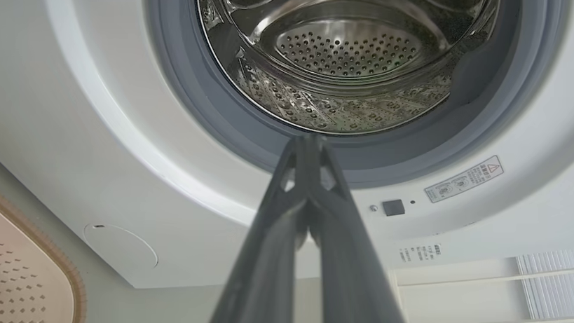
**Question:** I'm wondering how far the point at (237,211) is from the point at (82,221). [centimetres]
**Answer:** 23.0

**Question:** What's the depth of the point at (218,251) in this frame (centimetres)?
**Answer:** 48.7

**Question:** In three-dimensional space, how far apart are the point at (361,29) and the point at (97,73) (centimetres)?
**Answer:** 47.1

